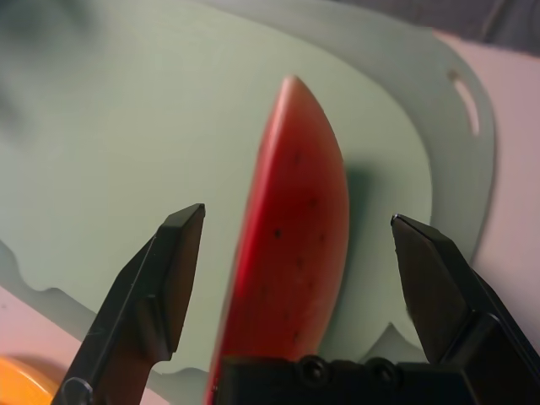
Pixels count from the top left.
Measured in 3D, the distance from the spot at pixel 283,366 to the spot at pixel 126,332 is 36 millimetres.
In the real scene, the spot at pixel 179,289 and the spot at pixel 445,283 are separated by 73 millimetres, point to point.
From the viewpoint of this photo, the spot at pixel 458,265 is 89 millimetres away.
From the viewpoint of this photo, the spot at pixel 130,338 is 75 millimetres away.
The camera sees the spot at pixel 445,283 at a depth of 87 millimetres.
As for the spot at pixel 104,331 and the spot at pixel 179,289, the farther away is the spot at pixel 179,289.
